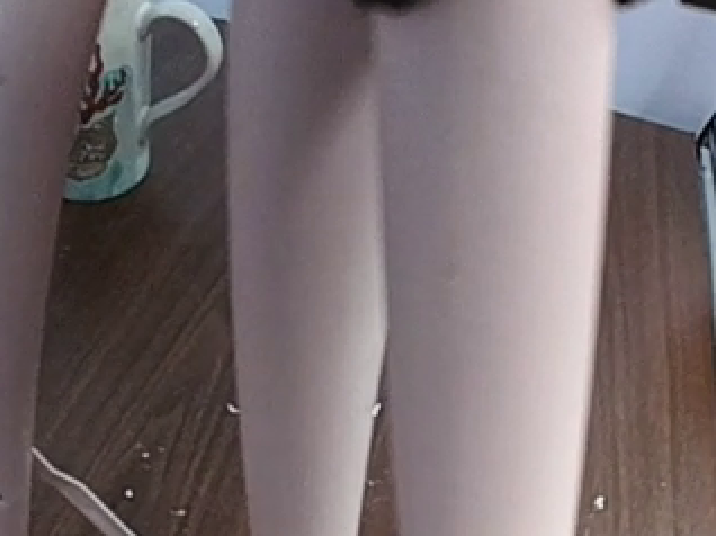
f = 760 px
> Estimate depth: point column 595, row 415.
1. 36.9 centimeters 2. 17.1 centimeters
1.
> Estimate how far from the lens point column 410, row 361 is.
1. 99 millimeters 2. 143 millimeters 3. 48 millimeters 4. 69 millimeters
3.
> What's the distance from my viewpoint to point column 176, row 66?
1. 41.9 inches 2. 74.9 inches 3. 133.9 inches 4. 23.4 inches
4.
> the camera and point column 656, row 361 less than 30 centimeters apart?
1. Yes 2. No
2.
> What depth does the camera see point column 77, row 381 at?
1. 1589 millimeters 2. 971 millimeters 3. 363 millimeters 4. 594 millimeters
3.
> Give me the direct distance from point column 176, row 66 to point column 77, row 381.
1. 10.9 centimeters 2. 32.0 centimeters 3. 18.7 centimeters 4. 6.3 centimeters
2.
